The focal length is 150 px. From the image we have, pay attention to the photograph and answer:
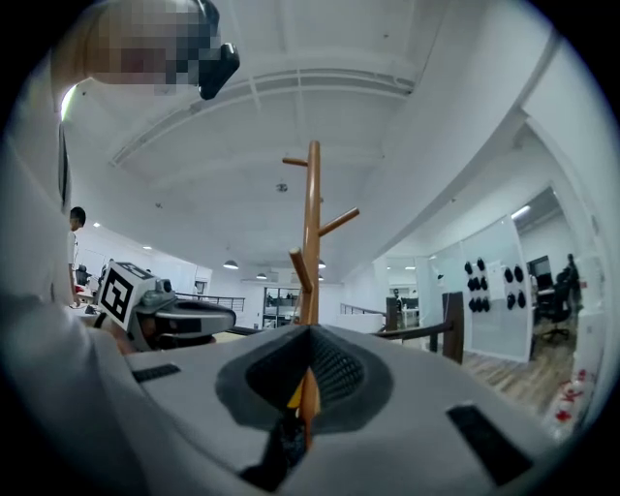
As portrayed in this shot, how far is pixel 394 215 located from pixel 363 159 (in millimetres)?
1191

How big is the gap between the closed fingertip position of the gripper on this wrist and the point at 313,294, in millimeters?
141

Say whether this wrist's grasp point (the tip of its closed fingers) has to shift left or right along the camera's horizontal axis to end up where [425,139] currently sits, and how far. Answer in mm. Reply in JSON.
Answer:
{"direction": "right", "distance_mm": 1223}

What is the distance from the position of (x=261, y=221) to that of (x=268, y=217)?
341 millimetres

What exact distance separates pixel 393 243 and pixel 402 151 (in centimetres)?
143.6

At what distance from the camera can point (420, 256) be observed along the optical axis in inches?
138.66

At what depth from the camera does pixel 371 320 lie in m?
2.31

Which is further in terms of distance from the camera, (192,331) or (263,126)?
(263,126)

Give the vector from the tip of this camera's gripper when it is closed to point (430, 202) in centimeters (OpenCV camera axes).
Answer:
(122.5, -52.9, 110.7)

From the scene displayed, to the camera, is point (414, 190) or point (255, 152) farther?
point (255, 152)

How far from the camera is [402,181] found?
1.71m

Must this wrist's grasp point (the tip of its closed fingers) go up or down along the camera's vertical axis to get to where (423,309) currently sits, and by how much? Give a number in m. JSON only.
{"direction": "down", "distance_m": 1.460}

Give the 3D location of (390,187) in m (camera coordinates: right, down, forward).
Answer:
(1.260, -0.983, 2.048)

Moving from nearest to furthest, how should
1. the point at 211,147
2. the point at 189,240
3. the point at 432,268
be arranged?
the point at 211,147 < the point at 432,268 < the point at 189,240

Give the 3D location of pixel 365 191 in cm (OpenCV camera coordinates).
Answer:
(124.2, -132.7, 309.5)

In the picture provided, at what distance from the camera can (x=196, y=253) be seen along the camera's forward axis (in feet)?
15.54

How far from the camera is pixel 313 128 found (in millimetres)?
1878

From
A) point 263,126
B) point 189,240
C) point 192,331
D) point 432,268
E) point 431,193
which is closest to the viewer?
point 192,331

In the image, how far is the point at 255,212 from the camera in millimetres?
3852

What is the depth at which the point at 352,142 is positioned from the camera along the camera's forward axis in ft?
6.81

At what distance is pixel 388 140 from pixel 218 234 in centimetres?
574.6

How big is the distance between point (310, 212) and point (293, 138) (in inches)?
97.76

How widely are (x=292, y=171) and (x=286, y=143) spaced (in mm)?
584

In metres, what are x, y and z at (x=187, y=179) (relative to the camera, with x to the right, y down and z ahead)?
(-2.885, -1.629, 2.616)

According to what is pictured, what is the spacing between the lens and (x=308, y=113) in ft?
5.41

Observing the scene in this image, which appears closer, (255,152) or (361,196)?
(255,152)

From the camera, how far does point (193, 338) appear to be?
0.438 feet
